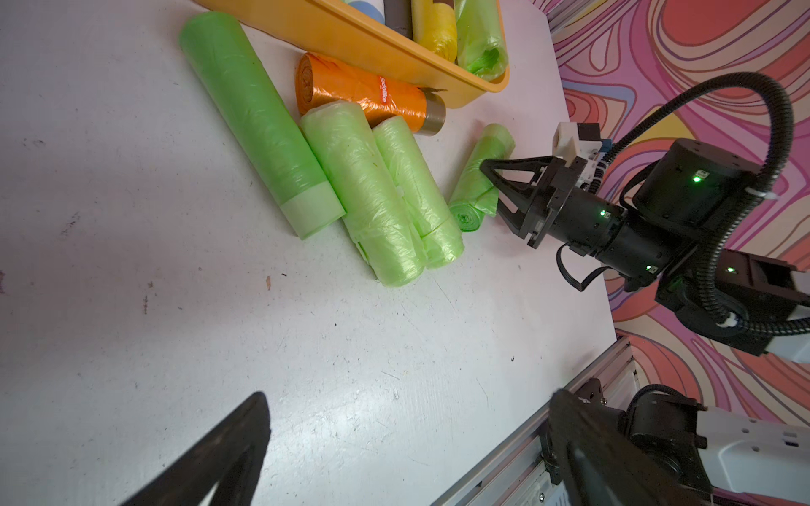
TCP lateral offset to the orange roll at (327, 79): left 2.4 inches
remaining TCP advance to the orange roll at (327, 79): 7.6 inches
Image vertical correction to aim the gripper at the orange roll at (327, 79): up
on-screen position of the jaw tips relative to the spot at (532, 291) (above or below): below
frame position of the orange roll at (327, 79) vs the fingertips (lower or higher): higher
